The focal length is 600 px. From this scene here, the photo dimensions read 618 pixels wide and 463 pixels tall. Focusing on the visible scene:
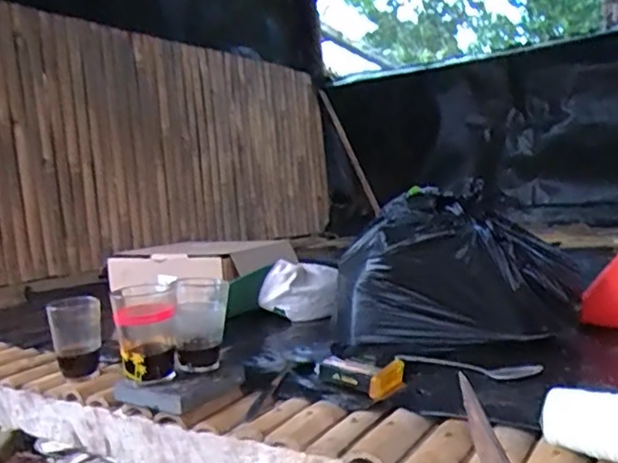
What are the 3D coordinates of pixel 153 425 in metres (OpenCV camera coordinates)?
(-0.163, 0.204, 0.625)

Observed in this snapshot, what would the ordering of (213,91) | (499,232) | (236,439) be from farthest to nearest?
(213,91) → (499,232) → (236,439)

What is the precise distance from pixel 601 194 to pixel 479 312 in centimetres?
145.1

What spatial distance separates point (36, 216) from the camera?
4.391ft

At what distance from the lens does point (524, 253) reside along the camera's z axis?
73.4 centimetres

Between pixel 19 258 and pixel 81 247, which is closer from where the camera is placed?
pixel 19 258

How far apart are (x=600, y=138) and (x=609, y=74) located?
8.01 inches

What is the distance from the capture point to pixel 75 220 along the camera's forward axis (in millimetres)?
1445

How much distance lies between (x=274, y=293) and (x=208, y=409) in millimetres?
333

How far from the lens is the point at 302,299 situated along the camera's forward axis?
3.022 ft

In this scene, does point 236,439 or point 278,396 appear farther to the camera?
point 278,396

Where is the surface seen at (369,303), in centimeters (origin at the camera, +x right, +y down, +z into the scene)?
(7.6, 9.0, 74.3)

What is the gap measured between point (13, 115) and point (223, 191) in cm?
78.3

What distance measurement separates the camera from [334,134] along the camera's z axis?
237.2cm

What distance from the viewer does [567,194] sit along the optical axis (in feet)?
6.616

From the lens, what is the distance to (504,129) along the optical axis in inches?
82.76

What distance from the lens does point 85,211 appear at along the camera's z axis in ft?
4.833

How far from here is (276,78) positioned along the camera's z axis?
2.158 meters

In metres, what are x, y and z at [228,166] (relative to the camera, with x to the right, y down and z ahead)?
(-0.266, -0.216, 1.980)

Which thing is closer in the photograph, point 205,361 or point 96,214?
point 205,361

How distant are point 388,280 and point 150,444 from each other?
0.328 meters

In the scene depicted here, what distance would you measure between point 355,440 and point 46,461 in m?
1.489

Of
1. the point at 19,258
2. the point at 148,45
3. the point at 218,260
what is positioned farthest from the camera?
the point at 148,45
